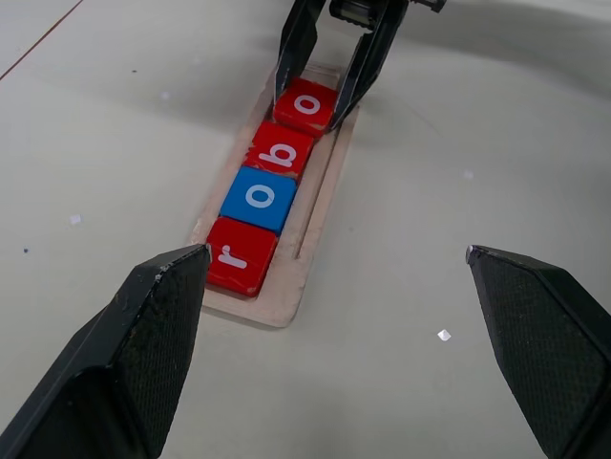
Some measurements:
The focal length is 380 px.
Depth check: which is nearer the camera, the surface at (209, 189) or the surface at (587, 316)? surface at (587, 316)
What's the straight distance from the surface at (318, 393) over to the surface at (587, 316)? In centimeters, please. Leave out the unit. 11.3
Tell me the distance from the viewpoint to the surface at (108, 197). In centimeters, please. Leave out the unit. 19.1
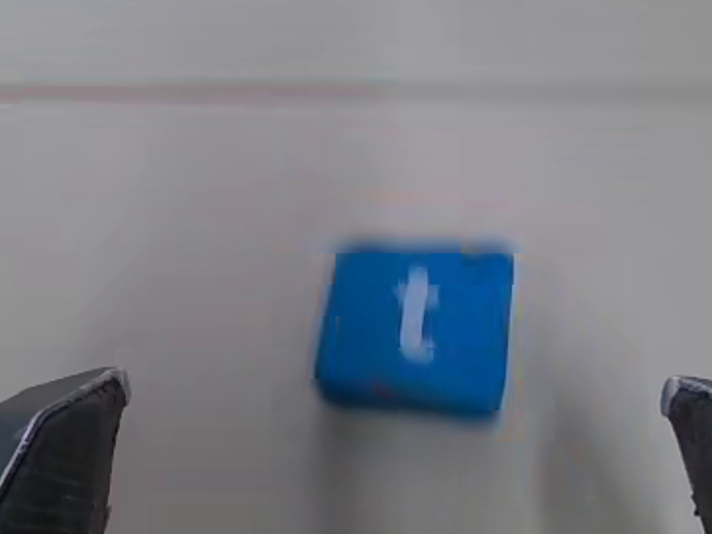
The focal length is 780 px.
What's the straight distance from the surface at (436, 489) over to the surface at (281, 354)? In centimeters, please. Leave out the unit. 3.5
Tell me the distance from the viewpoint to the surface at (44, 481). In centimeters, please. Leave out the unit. 6.9
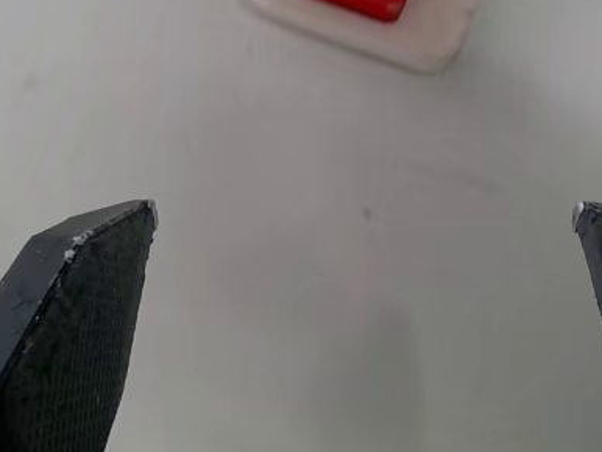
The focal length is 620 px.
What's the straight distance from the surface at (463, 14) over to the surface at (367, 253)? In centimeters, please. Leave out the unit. 7.4
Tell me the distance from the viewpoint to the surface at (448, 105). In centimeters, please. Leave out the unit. 15.8
